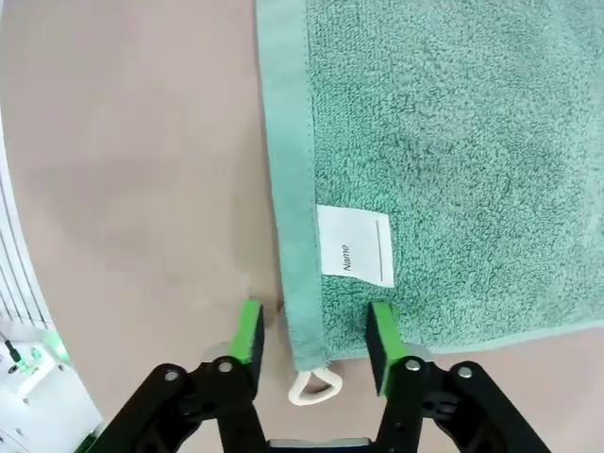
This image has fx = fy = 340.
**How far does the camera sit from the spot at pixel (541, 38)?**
~9.9 centimeters

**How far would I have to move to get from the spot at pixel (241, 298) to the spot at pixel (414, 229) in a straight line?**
~8.4 centimeters

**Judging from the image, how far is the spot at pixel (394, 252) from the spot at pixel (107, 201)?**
~13.2 centimeters

